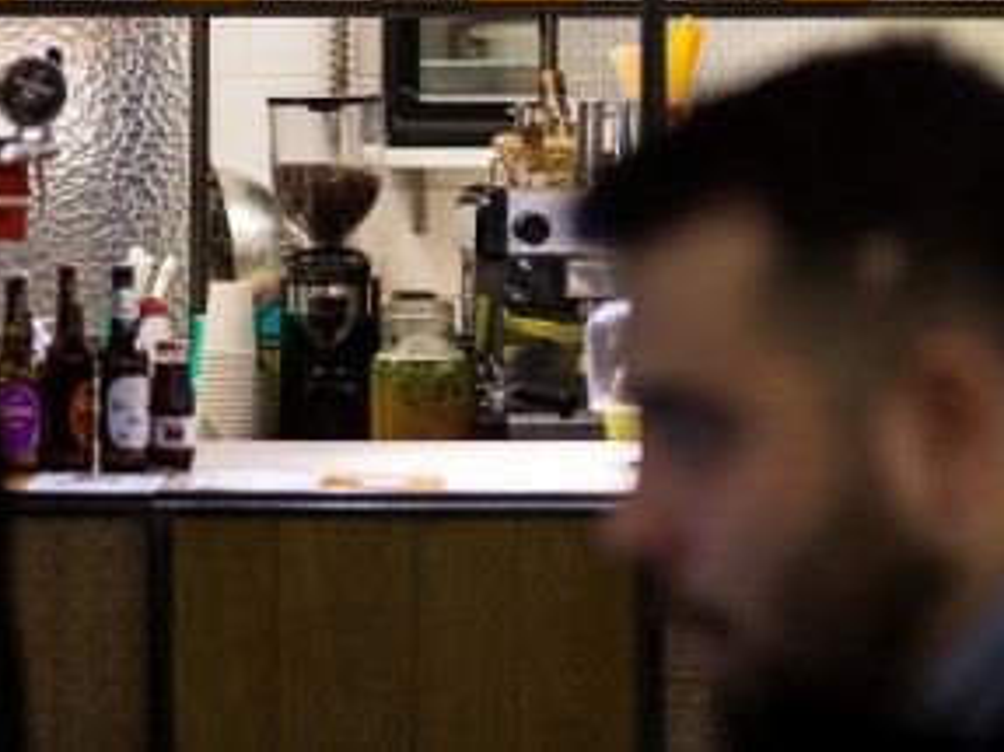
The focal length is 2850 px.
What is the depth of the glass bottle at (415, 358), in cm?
556.2
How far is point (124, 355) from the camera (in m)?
4.39
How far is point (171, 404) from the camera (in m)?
4.47
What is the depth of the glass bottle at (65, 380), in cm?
441.4
